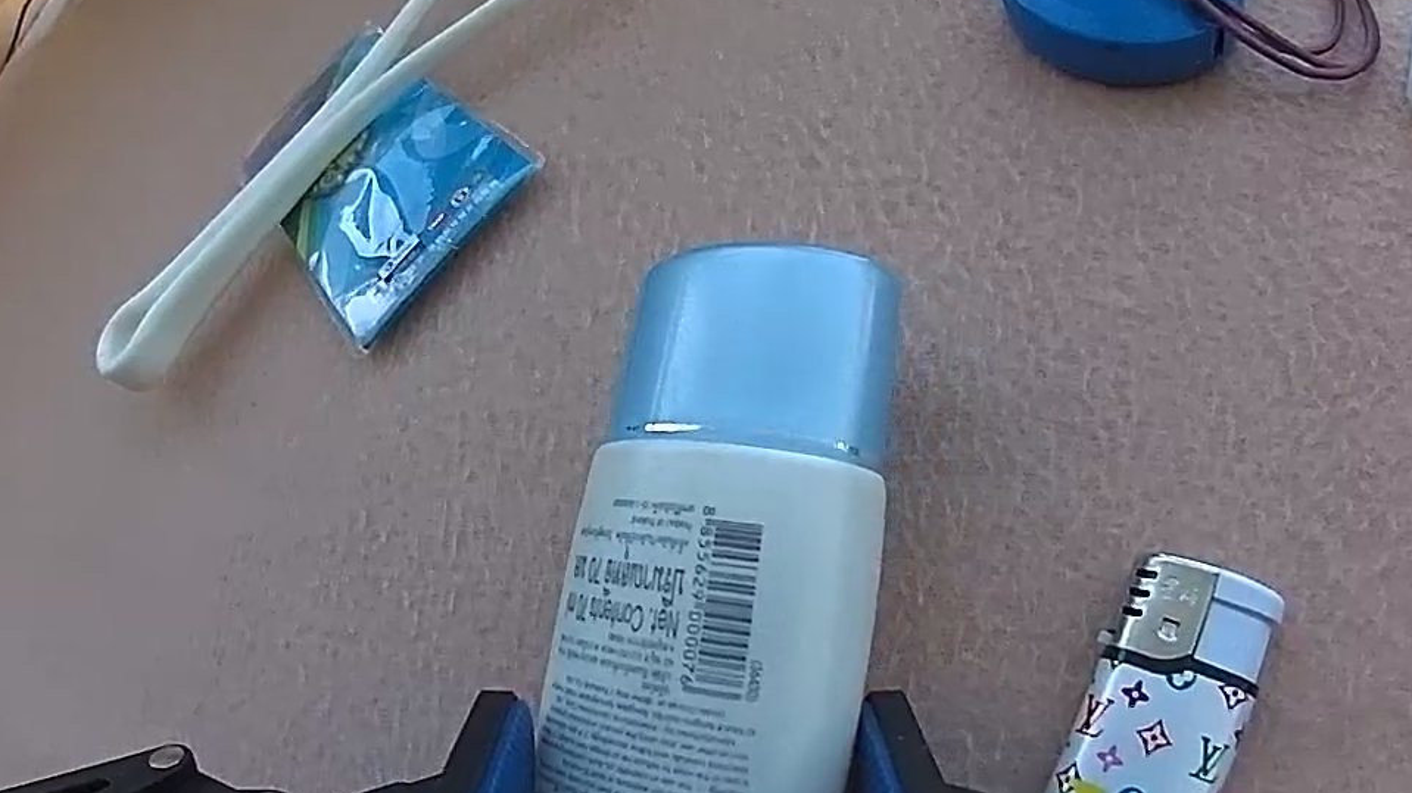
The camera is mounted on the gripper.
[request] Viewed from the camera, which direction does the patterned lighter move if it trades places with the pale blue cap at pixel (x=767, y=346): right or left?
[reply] Left
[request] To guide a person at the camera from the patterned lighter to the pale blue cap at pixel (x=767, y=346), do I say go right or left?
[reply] Left
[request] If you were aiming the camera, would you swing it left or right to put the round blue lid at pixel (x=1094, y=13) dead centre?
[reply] Right
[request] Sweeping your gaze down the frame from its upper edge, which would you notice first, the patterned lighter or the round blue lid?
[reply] The round blue lid
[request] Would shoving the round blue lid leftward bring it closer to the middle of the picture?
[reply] Yes
